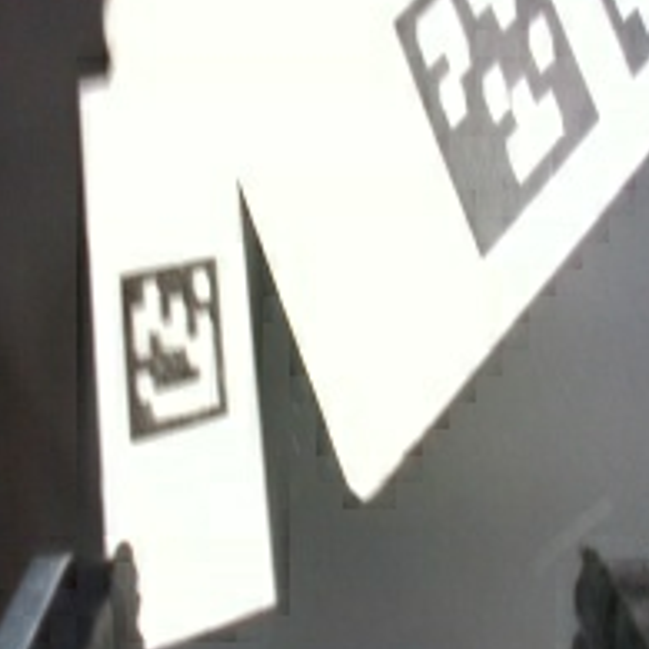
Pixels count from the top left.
How far does pixel (490, 314) lie from the point of view of this shot, in mm?
Somewhere near 148 millimeters.
Checking: how far is the marker board at (477, 184) from my camera right now, in mm?
The camera is 152 millimeters from the marker board at (477, 184).
what is distance of pixel (530, 128) to the camera
Answer in mm.
That's 156 millimeters.
I want to know how far pixel (271, 387) is from the camera. Answer in mm.
I'd say 137 millimeters.
